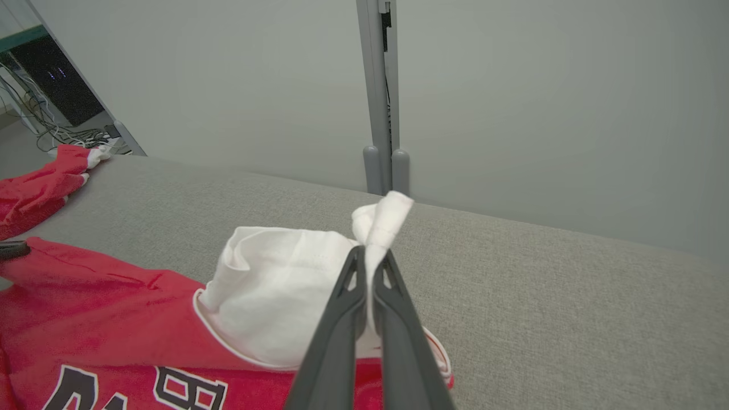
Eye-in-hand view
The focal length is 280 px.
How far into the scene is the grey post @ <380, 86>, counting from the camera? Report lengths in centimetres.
Looks like 54.6 cm.
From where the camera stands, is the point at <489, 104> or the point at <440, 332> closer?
It looks like the point at <440, 332> is nearer.
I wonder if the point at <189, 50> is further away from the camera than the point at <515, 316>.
Yes
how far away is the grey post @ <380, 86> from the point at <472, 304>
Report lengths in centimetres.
Just about 47.3 cm.
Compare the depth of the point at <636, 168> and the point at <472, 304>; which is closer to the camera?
the point at <472, 304>
